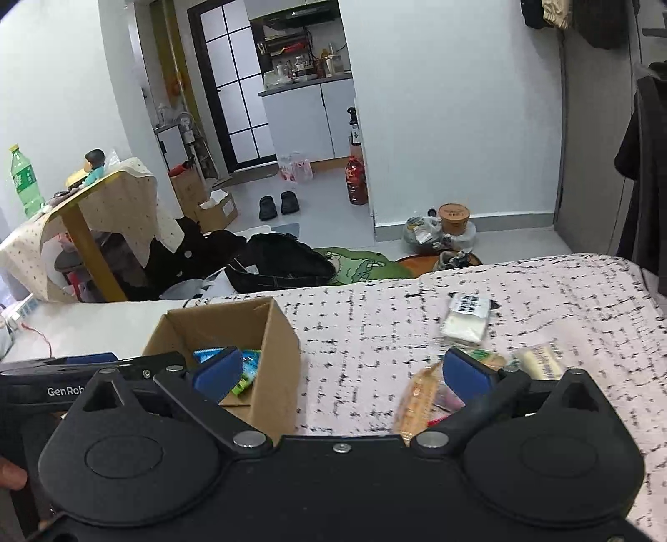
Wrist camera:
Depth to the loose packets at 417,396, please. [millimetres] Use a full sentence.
From the lens, the loose packets at 417,396 is about 267 mm away.
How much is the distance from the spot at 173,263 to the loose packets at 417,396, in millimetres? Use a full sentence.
The distance separating the spot at 173,263 and the loose packets at 417,396 is roughly 1374 mm.
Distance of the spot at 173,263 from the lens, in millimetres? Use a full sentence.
In camera coordinates, the spot at 173,263 has a depth of 1320 mm.
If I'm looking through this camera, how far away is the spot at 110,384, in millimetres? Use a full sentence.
The distance from the camera to the spot at 110,384 is 70 mm.
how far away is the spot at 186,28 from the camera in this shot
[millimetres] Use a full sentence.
The camera is separated from the spot at 186,28 by 2096 mm.
